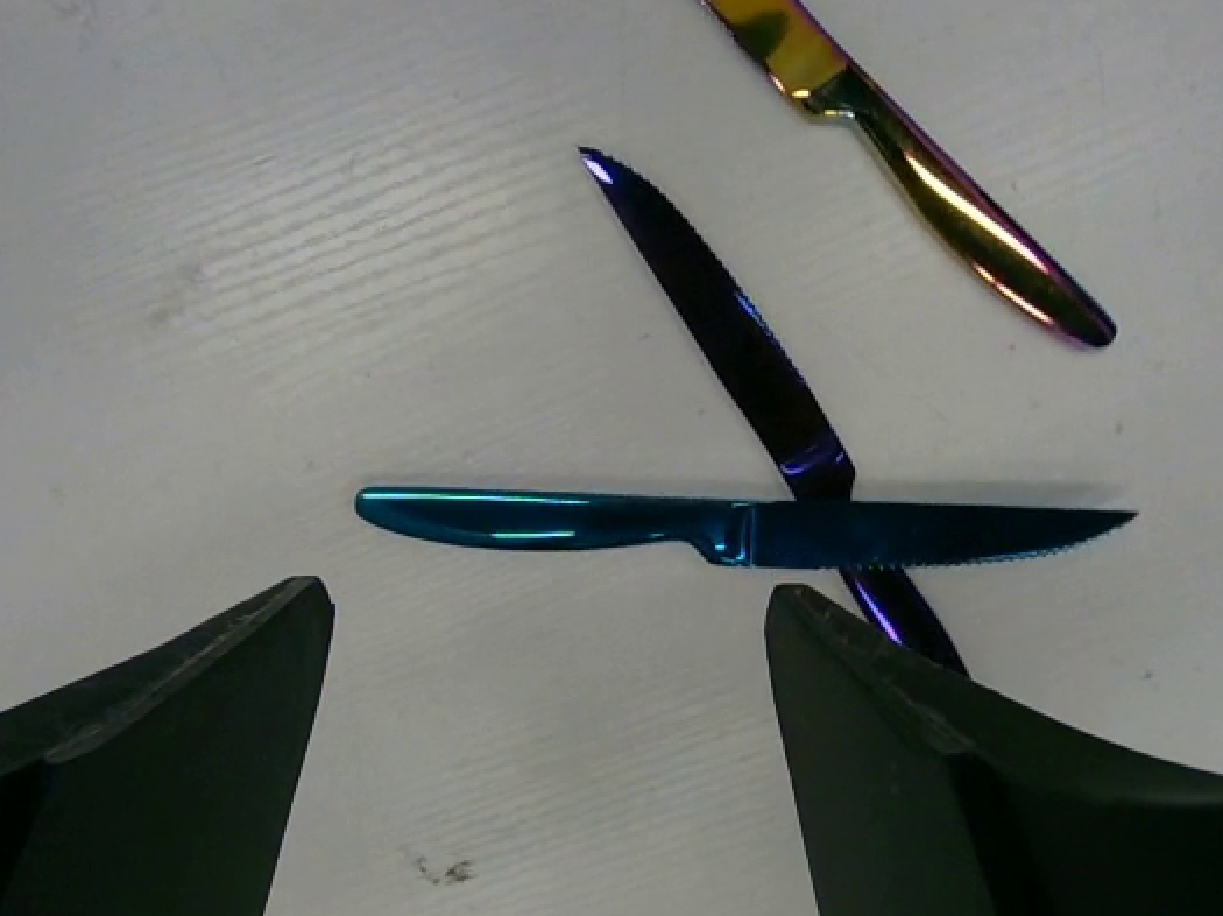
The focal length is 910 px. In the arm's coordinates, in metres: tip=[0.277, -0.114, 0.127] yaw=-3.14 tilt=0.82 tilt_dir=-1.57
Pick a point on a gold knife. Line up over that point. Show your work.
Gold knife: at (762, 15)
Spot straight below the gripper: (561, 530)
Gap right in the image ≈ 0.054 m
Gap up in the image ≈ 0.140 m
Image right, in the arm's axes = (cos(yaw), sin(yaw)) = (cos(-3.14), sin(-3.14)) = (-1.000, -0.002)
Image up, in the arm's axes = (-sin(yaw), cos(yaw)) = (0.002, -1.000)
Move = gap right × image right + gap up × image up = 0.054 × (-1.000, -0.002) + 0.140 × (0.002, -1.000) = (-0.054, -0.140) m
Target = tip + move = (0.277, -0.114) + (-0.054, -0.140) = (0.223, -0.254) m
Distance to move = √((-0.054)² + (-0.140)²) = 0.150 m
Lined up before the move (within 0.02 m)? 0.150 ≥ 0.02, so no
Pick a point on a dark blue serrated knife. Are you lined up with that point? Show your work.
Dark blue serrated knife: at (767, 388)
Spot straight below the gripper: (561, 530)
Gap right in the image ≈ 0.058 m
Gap up in the image ≈ 0.040 m
Image right, in the arm's axes = (cos(yaw), sin(yaw)) = (cos(-3.14), sin(-3.14)) = (-1.000, -0.002)
Image up, in the arm's axes = (-sin(yaw), cos(yaw)) = (0.002, -1.000)
Move = gap right × image right + gap up × image up = 0.058 × (-1.000, -0.002) + 0.040 × (0.002, -1.000) = (-0.058, -0.040) m
Target = tip + move = (0.277, -0.114) + (-0.058, -0.040) = (0.219, -0.154) m
Distance to move = √((-0.058)² + (-0.040)²) = 0.070 m
Lined up (within 0.02 m)? 0.070 ≥ 0.02, so no
